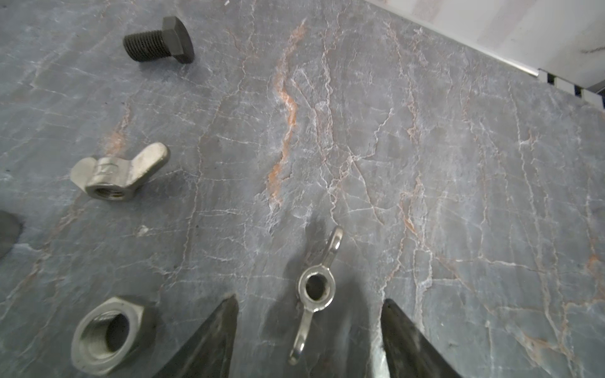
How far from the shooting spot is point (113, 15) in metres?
0.17

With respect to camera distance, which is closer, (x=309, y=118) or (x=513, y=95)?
(x=309, y=118)

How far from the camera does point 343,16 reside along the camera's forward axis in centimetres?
21.0

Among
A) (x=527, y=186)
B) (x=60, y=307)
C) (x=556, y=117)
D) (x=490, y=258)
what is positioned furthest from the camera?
(x=556, y=117)

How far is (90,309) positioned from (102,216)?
4.2 centimetres

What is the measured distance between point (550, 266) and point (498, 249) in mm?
33

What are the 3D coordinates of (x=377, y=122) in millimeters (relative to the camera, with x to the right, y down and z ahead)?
(52, -46, 160)

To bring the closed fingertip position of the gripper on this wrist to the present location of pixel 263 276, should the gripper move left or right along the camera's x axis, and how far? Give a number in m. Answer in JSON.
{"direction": "left", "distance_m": 0.023}

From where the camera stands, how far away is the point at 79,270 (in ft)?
0.33

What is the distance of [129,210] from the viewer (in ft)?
0.38

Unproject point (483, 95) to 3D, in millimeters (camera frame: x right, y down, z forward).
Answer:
(153, -75, 186)

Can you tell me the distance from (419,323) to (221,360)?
94 millimetres

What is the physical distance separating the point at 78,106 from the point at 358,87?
19.5 centimetres

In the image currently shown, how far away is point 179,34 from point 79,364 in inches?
6.88

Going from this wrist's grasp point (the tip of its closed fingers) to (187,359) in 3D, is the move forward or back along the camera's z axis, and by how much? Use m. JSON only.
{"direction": "back", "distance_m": 0.034}

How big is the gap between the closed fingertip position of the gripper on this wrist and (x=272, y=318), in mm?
21

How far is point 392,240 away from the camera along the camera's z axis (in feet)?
0.41

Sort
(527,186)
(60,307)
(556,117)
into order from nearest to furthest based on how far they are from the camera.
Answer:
(60,307) → (527,186) → (556,117)

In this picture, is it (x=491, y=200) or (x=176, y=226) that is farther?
(x=491, y=200)

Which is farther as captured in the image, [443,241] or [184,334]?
[443,241]

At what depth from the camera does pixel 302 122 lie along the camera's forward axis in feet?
0.50

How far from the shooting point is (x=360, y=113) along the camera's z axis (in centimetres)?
16.1

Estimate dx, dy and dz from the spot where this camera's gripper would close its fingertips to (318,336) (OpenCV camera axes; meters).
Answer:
(0.005, 0.017, 0.008)

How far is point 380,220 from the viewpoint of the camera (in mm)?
129

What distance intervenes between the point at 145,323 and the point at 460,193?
187 mm

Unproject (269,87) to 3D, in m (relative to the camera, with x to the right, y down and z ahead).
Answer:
(-0.031, -0.071, 0.162)

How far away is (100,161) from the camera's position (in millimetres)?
107
